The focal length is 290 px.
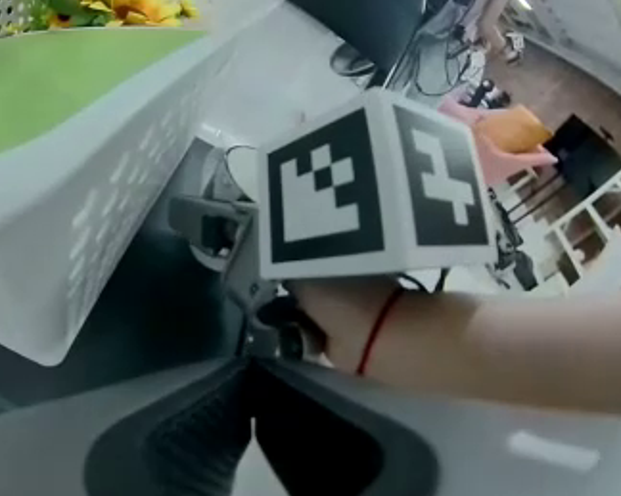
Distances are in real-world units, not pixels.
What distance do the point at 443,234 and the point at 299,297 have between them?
7.8 centimetres

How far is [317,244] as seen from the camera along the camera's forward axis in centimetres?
10.9

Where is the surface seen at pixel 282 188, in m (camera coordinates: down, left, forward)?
(-0.025, 0.011, 0.120)

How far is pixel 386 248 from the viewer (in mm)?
94

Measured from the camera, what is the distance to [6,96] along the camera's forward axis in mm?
89

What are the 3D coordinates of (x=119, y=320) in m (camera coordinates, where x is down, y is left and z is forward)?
(0.061, 0.144, 0.191)

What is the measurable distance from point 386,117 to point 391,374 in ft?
0.35

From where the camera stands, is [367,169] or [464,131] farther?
[464,131]

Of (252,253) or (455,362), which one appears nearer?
(455,362)

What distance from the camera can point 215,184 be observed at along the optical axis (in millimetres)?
199

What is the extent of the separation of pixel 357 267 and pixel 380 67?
0.27 meters

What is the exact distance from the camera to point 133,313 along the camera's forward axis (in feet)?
0.66

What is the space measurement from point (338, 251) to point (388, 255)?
0.02 meters

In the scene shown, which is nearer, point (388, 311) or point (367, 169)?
point (367, 169)

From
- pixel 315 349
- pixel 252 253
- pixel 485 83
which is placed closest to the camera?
pixel 252 253

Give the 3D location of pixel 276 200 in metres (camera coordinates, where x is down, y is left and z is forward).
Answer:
(-0.021, 0.014, 0.122)

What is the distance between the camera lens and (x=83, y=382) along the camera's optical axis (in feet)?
0.51

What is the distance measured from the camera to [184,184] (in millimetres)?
296

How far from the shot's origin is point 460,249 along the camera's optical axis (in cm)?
10.7

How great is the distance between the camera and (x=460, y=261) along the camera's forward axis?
0.11m

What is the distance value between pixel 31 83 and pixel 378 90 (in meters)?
0.18

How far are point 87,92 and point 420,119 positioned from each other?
15.6cm

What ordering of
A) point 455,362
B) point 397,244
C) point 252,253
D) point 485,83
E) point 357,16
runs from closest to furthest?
point 397,244 → point 455,362 → point 252,253 → point 357,16 → point 485,83
